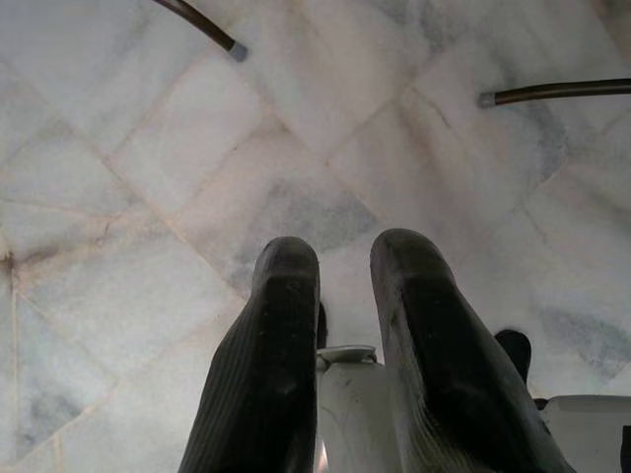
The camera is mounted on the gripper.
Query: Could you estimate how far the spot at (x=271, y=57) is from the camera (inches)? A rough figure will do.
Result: Approx. 26 inches.
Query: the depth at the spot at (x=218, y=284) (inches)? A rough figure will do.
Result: Approx. 26 inches.
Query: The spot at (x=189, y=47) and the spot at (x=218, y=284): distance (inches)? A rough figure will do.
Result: Approx. 15 inches.
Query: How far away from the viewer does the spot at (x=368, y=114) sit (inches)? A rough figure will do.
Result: Approx. 26 inches.
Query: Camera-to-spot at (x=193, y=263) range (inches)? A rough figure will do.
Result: Approx. 26 inches.
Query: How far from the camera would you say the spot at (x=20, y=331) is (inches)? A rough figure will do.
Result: Approx. 25 inches.
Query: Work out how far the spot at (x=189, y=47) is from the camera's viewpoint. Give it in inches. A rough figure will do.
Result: Approx. 26 inches.
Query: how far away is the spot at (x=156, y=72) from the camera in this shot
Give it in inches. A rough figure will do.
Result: Approx. 26 inches.
